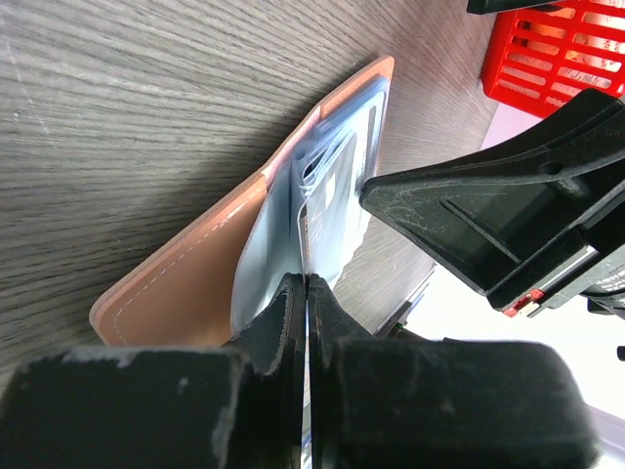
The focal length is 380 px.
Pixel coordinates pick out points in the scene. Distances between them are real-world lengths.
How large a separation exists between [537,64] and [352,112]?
0.306m

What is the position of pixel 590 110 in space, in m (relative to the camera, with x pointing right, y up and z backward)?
(0.124, 0.056, -0.170)

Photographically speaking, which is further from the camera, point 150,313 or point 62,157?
point 150,313

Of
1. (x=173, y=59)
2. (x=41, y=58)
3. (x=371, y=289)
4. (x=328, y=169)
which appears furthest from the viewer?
(x=371, y=289)

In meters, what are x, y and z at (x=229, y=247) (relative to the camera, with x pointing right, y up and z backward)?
(-0.026, -0.003, -0.116)

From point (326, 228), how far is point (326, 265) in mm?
23

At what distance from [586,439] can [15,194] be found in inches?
3.48

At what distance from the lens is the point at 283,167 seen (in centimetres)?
12.5

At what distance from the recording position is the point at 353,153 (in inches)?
6.17

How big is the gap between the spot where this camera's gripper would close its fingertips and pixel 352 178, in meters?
0.050

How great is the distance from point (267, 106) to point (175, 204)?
4.3cm

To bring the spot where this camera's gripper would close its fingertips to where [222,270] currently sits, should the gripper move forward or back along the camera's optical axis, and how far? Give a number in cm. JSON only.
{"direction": "back", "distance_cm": 3.1}

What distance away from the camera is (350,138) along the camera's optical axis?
150 millimetres

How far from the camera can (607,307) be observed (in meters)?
0.210

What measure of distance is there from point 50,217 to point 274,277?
0.082m

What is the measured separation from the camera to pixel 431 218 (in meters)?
0.181

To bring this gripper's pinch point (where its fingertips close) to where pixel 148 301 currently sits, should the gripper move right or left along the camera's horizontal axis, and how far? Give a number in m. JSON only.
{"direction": "left", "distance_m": 0.039}

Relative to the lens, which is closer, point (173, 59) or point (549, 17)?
point (173, 59)

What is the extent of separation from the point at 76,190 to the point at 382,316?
42.7 centimetres

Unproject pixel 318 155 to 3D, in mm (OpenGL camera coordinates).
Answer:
(2, 28, -132)

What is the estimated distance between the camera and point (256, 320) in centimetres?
9.7

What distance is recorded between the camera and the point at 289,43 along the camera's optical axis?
0.118m

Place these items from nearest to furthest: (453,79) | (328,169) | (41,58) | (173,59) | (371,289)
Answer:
(41,58), (173,59), (328,169), (453,79), (371,289)

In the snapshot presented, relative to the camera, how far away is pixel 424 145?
315 millimetres

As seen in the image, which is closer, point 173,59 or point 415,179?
point 173,59

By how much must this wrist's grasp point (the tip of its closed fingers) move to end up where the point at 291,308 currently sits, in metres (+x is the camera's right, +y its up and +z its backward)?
(-0.003, -0.001, 0.044)

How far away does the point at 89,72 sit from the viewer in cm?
7.2
